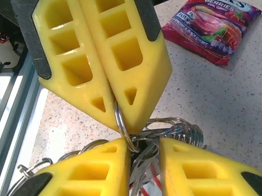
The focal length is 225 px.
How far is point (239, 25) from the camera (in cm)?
36.6
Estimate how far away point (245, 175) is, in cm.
6.2
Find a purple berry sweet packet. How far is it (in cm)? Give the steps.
Location: (209, 27)
Endpoints: (181, 7), (241, 39)
Size in the image = √((241 − 181)² + (39 − 7)²) = 68 px
True size ≈ 11.4 cm
Depth = focal length × true size ÷ size in the image = 225 × 11.4 ÷ 68 = 37.7 cm
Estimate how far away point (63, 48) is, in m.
0.091
